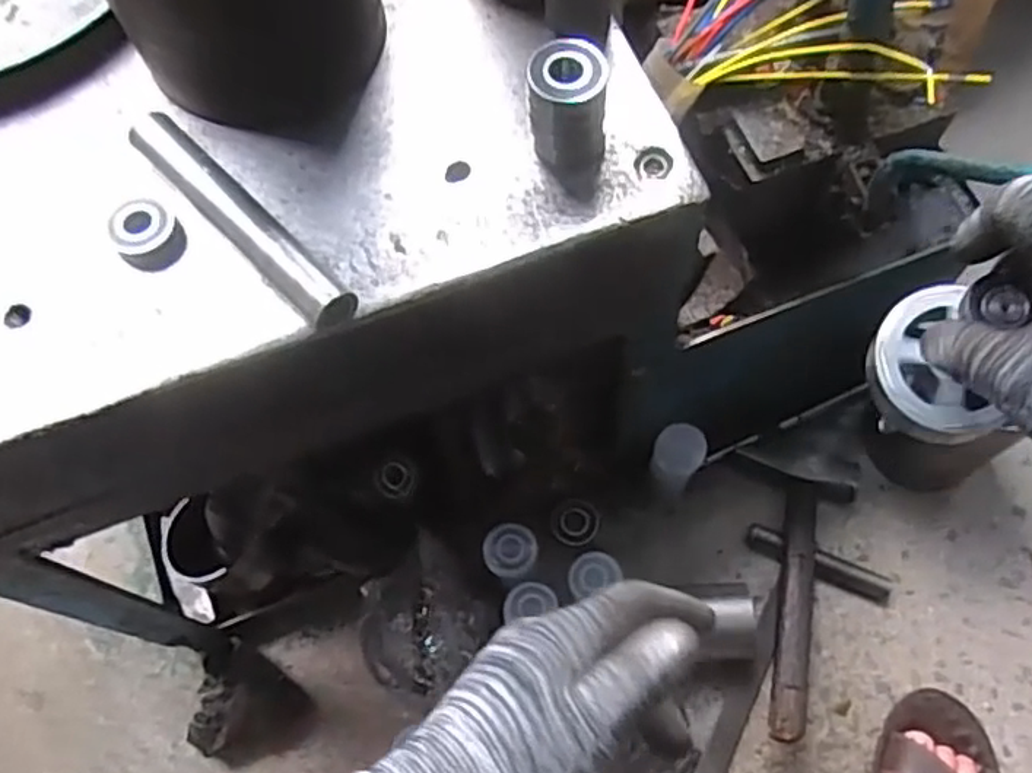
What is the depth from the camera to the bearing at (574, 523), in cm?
80.6
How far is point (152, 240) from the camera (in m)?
0.408
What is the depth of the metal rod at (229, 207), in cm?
41.2
